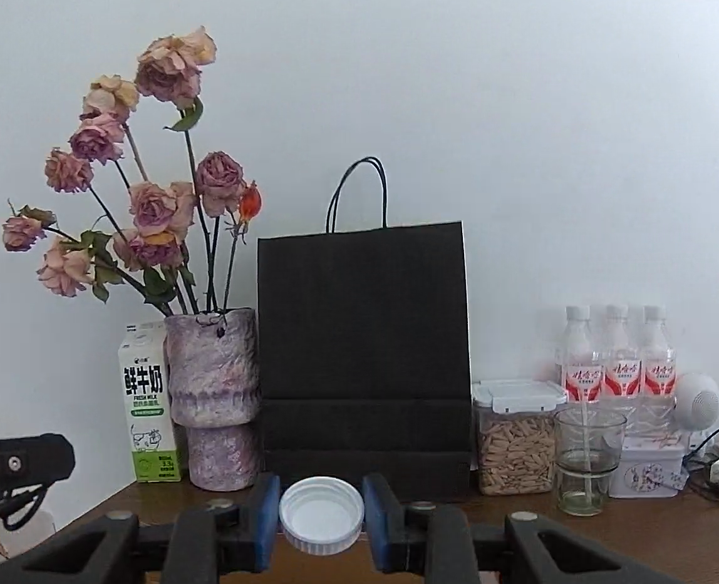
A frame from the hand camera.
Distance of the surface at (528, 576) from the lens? 65 mm
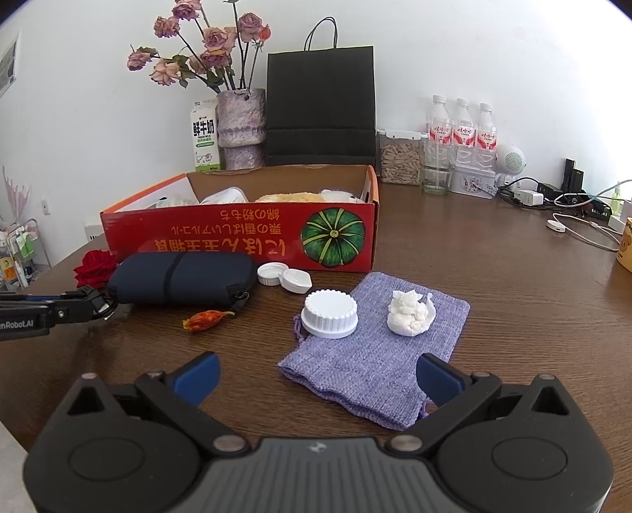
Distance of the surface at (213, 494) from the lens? 36 mm
